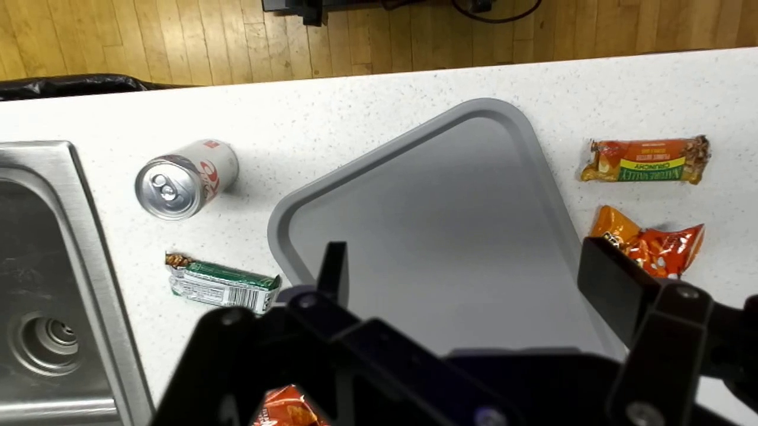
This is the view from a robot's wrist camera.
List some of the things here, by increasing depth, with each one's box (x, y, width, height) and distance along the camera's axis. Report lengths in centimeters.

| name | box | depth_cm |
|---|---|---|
| silver soda can | [135, 140, 104, 80] | 36.2 |
| orange snack bag | [624, 224, 80, 55] | 43.5 |
| orange snack bag | [581, 135, 129, 49] | 44.0 |
| orange snack bag | [589, 205, 52, 43] | 46.4 |
| green granola bar | [165, 254, 116, 61] | 47.9 |
| gray plastic tray | [268, 99, 356, 259] | 48.4 |
| stainless steel sink | [0, 141, 153, 285] | 55.0 |
| black plastic bag | [0, 74, 184, 27] | 77.2 |

